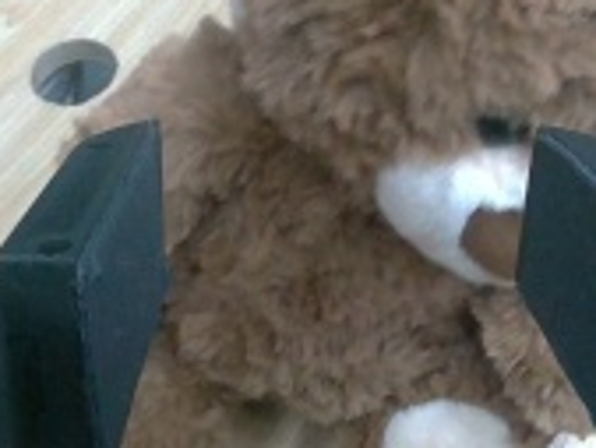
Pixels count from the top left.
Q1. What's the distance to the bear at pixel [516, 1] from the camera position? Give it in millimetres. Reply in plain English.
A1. Measured from the camera, the bear at pixel [516, 1] is 146 millimetres away.

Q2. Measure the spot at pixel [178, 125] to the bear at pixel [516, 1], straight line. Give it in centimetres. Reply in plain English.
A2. The estimated distance from the bear at pixel [516, 1] to the spot at pixel [178, 125] is 10.8 centimetres.

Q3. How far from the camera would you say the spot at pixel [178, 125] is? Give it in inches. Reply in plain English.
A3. In camera coordinates, the spot at pixel [178, 125] has a depth of 8.7 inches.

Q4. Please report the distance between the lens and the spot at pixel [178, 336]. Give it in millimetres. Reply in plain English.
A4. From the viewpoint of this photo, the spot at pixel [178, 336] is 260 millimetres away.

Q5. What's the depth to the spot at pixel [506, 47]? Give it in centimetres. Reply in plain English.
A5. From the lens, the spot at pixel [506, 47] is about 15.0 centimetres away.

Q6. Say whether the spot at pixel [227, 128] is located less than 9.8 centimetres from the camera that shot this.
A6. No

